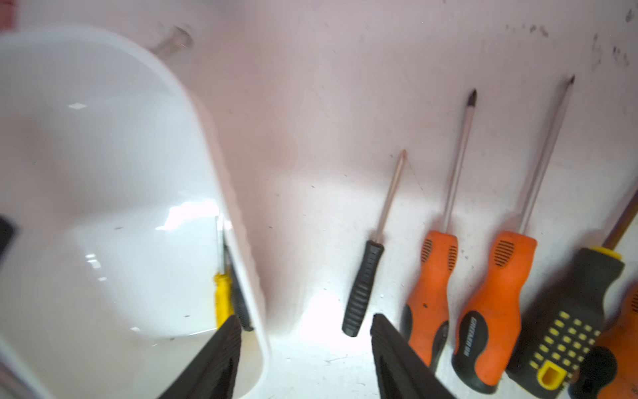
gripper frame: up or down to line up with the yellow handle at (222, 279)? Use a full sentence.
In the gripper's own frame, pointing straight at the yellow handle at (222, 279) requires the gripper to move down.
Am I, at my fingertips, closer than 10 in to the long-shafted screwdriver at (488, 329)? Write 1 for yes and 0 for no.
1
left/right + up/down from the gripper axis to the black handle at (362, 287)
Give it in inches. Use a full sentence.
Aligning the claw with the black handle at (362, 287) in the gripper's own frame takes 1.5 in right and 1.8 in down.
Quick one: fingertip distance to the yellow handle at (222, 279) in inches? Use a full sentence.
Distance from the claw tips to the yellow handle at (222, 279) is estimated at 5.1 in.
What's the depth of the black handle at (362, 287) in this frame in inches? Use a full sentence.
The camera's distance to the black handle at (362, 287) comes out to 6.8 in.
